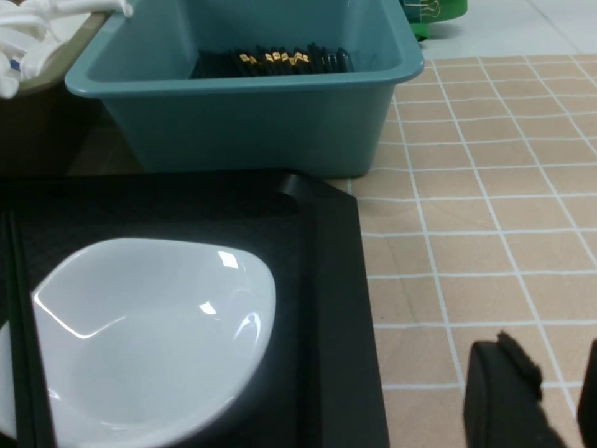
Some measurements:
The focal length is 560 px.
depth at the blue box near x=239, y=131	38 cm
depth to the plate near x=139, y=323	30 cm
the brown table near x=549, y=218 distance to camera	36 cm
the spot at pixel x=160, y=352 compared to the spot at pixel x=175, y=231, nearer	The spot at pixel x=160, y=352
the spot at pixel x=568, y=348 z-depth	27 cm
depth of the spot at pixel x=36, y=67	40 cm
